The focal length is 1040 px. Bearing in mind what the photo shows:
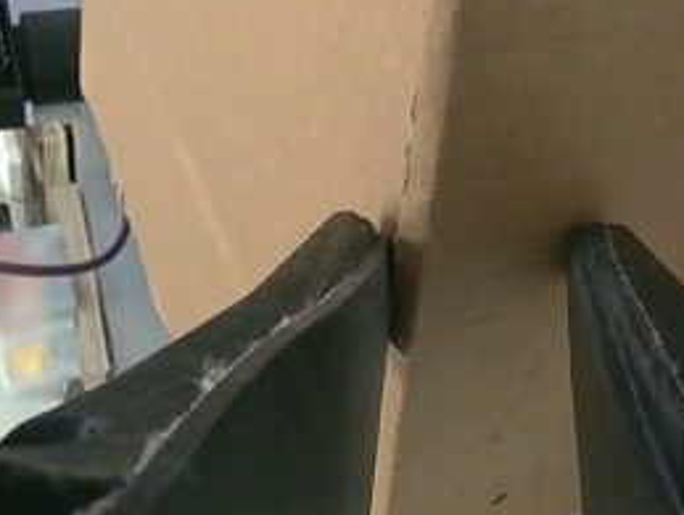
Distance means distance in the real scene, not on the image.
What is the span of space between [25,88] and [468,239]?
591mm

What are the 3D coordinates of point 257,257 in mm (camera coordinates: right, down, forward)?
(-16, 0, 210)

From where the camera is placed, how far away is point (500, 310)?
14.4 cm

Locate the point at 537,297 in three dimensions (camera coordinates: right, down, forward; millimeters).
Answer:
(28, 6, 146)

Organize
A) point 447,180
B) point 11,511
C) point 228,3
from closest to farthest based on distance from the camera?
point 11,511
point 447,180
point 228,3

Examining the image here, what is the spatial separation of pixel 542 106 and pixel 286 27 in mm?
66

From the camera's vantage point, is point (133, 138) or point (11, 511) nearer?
point (11, 511)

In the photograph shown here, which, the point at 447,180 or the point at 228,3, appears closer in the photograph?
the point at 447,180

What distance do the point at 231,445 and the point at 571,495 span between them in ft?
0.42

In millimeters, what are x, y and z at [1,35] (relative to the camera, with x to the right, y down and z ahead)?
(-209, -138, 664)

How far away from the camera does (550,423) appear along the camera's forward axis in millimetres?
167

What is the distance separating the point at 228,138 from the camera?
0.22 meters

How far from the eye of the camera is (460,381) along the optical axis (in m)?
0.15

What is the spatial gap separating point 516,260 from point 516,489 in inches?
2.03

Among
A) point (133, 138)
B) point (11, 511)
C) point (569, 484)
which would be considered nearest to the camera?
point (11, 511)

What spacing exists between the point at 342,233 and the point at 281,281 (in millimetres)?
19

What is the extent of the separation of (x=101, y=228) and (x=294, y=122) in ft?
2.83

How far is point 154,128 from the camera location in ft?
0.95

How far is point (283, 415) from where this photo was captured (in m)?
0.08

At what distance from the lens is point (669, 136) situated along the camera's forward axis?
138 mm

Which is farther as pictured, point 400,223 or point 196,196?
point 196,196

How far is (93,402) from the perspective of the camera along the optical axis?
8.3 cm

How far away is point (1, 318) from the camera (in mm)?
1095
